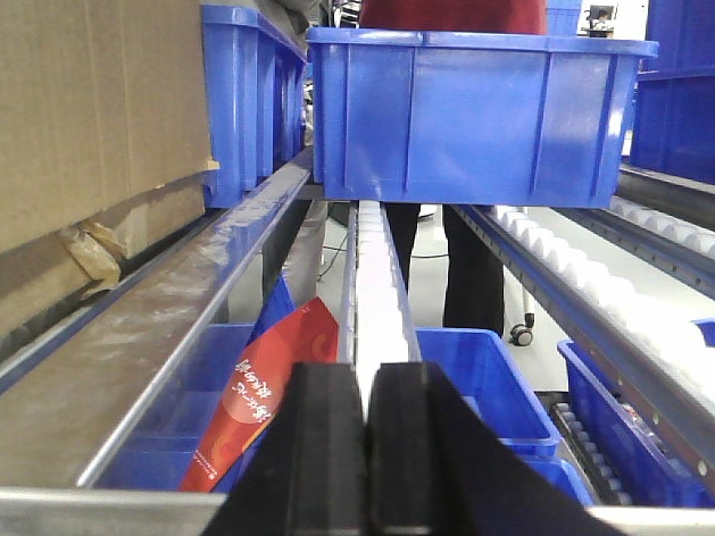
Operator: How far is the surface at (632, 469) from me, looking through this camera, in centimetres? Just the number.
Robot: 86.1
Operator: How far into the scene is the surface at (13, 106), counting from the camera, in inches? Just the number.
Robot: 8.8
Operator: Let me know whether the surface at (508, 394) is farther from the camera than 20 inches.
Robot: Yes.
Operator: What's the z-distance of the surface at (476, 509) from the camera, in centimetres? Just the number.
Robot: 6.9
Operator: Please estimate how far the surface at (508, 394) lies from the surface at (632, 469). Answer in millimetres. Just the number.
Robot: 213
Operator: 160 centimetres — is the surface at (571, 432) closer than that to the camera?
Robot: Yes.
